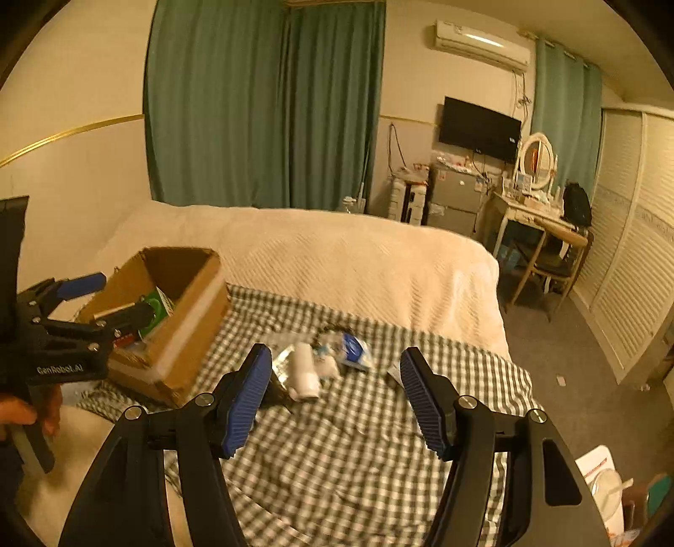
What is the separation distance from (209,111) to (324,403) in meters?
1.540

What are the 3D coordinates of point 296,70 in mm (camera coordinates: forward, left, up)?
(1652, 346, 1794)

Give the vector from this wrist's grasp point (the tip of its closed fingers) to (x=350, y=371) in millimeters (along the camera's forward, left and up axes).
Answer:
(272, -19, -109)

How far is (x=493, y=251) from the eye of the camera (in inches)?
66.71

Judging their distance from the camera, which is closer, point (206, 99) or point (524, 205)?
point (206, 99)

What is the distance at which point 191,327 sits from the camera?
33.4 cm

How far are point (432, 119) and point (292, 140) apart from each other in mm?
1199

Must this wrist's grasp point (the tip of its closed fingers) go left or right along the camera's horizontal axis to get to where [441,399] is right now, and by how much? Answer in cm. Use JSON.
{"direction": "right", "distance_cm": 3.5}

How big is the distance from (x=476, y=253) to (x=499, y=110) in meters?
1.717

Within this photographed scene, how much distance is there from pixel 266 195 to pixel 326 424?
2059 mm

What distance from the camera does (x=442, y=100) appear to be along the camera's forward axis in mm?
1529

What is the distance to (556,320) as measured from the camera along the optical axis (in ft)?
4.562

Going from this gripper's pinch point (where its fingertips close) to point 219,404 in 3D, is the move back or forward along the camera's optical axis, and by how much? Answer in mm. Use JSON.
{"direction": "back", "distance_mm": 55}

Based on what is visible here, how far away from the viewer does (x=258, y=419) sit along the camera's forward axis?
1.039ft

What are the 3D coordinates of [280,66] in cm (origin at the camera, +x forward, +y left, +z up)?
(161.0, 48.2, 182.0)

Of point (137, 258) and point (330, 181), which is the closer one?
point (137, 258)

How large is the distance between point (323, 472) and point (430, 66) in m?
2.328

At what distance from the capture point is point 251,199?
182.5 cm

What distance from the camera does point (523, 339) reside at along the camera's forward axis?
1.277 m

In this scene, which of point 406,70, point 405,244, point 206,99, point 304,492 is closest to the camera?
point 304,492

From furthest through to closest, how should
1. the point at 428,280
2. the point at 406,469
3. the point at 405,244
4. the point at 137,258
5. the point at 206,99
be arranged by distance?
1. the point at 206,99
2. the point at 405,244
3. the point at 428,280
4. the point at 137,258
5. the point at 406,469

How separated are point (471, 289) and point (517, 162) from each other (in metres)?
1.742

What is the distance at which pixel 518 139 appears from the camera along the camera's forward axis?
1.442 metres

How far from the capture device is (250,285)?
539mm

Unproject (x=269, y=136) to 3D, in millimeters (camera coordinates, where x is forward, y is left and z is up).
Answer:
(1836, 555, 1181)

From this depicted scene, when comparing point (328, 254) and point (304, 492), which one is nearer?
point (304, 492)

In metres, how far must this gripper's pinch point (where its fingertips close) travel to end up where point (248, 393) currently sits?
0.055
